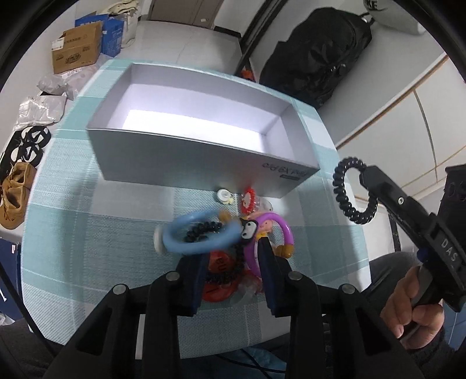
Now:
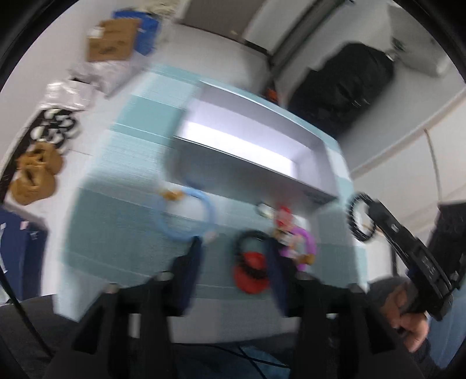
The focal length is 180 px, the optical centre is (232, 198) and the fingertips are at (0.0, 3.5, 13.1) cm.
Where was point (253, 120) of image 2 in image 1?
[201, 93]
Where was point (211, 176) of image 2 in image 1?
[150, 165]
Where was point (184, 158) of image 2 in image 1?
[106, 150]
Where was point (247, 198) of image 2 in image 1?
[202, 185]
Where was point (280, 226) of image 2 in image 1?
[246, 213]
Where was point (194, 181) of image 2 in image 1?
[133, 175]
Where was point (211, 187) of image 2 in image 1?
[154, 178]
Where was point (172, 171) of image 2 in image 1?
[103, 167]
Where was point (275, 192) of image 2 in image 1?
[237, 172]
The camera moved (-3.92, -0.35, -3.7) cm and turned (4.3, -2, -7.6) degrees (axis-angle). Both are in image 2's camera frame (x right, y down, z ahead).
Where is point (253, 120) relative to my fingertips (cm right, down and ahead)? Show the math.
In image 1: (201, 93)
Lens distortion: too large to triangulate
Depth ≈ 20.3 cm
Right of the camera ≈ 2.5 cm
Down from the camera ≈ -9.5 cm
Offset = (right, down, depth) - fingertips = (2.5, -9.5, 20.3) - (0.0, 3.5, 13.1) = (2.5, -13.0, 7.2) cm
Between the fingers? no
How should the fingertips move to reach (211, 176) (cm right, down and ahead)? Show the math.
In image 1: (150, 165)
Lens distortion: too large to triangulate
Depth ≈ 16.0 cm
Right of the camera = (x - centre x) × depth / focal length = (211 - 232) × 16.0 / 180 = -1.9 cm
Down from the camera = (y - centre y) × depth / focal length = (176 - 198) × 16.0 / 180 = -2.0 cm
Offset = (right, down, depth) - fingertips = (-1.9, -2.0, 16.0) - (0.0, 3.5, 13.1) = (-1.9, -5.5, 2.9) cm
Between the fingers? no
